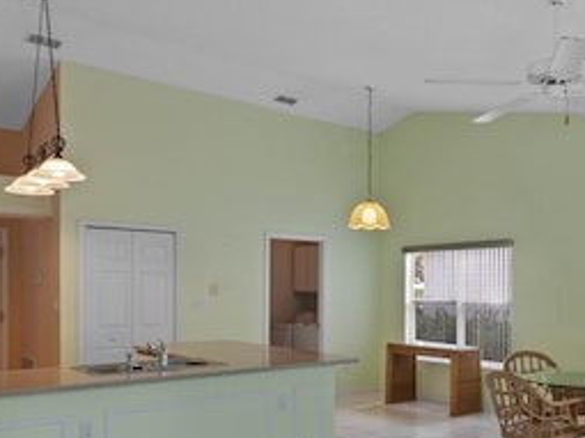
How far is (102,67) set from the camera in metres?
7.13

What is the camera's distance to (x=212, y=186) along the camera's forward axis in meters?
7.78

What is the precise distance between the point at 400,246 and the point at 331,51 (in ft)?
12.5

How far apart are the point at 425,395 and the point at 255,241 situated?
2.73 meters

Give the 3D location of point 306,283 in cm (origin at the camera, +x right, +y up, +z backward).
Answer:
(26, -98, -1024)

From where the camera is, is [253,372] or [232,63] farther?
[232,63]

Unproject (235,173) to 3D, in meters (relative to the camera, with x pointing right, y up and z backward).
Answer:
(-0.56, 0.48, -7.93)

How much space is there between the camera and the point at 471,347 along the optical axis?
24.4 feet

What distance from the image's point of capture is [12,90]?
760 cm

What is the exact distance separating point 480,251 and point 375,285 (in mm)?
1859

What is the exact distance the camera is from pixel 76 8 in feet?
17.3

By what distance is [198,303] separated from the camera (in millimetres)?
7645

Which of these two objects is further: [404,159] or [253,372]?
[404,159]

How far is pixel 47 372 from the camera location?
424 centimetres

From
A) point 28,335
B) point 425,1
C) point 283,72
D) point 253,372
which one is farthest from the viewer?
point 28,335

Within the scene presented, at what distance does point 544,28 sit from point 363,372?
5.85 metres

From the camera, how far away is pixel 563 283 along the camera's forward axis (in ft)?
20.7

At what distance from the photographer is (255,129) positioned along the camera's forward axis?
810cm

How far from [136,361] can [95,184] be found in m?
2.52

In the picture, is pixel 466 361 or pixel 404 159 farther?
pixel 404 159

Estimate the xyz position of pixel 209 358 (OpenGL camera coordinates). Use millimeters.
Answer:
(-532, -975, -4784)

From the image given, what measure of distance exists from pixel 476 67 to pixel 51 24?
10.9ft

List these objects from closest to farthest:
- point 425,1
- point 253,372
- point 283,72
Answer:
point 425,1 → point 253,372 → point 283,72
